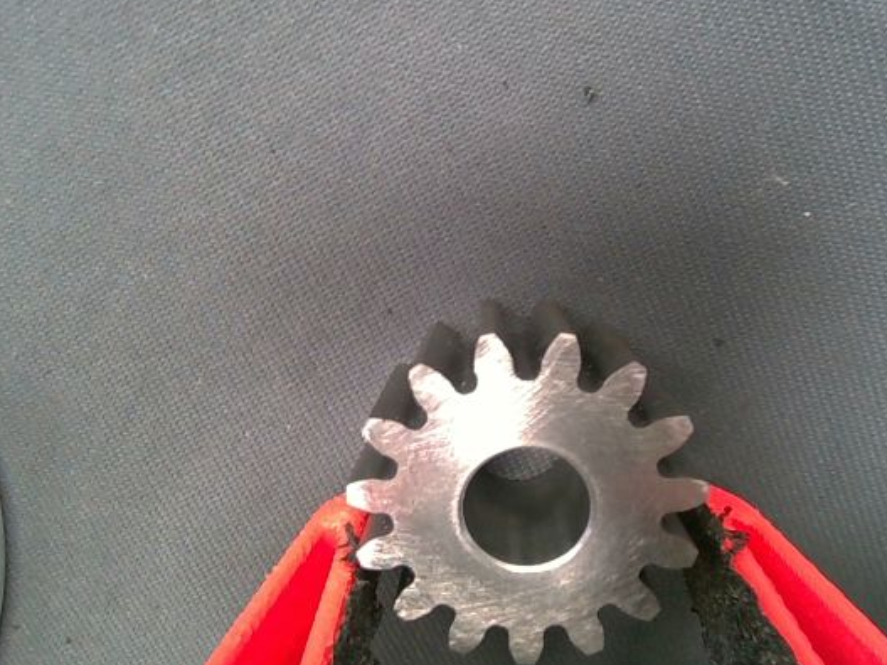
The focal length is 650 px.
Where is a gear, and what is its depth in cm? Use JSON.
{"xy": [510, 413], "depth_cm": 7.2}
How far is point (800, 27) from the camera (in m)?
0.085
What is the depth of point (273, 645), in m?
0.068
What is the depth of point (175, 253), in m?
0.093
